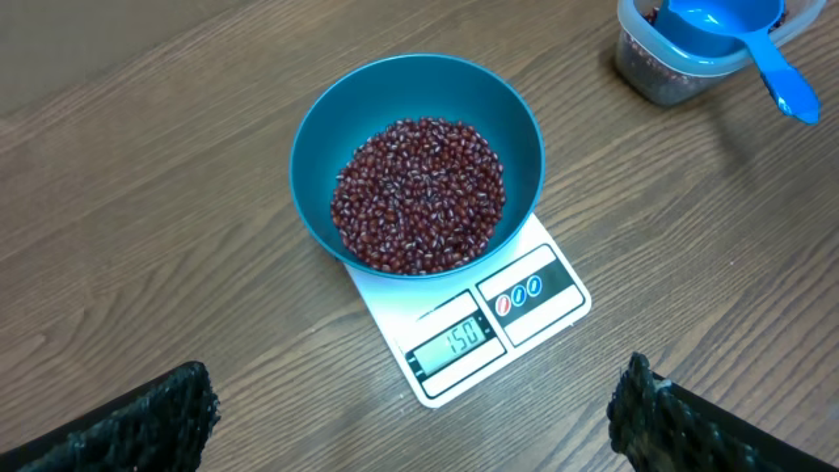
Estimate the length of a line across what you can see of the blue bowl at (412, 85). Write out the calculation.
True size ≈ 16.9 cm
Edges: (290, 166), (544, 166)
Apparent size = 544 − 290 = 254 px
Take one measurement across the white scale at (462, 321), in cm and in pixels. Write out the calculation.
True size ≈ 15.1 cm
Edges: (387, 340), (555, 243)
Apparent size = √((555 − 387)² + (340 − 243)²) = 194 px
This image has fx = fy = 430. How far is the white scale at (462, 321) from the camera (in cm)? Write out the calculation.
Distance = focal length × true size / apparent size = 430 × 15.1 / 194 = 33.5 cm
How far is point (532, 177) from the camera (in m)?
0.28
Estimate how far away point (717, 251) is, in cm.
34.8
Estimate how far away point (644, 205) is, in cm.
36.6
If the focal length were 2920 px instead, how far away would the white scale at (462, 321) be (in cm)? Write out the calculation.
Distance = focal length × true size / apparent size = 2920 × 15.1 / 194 = 227.3 cm
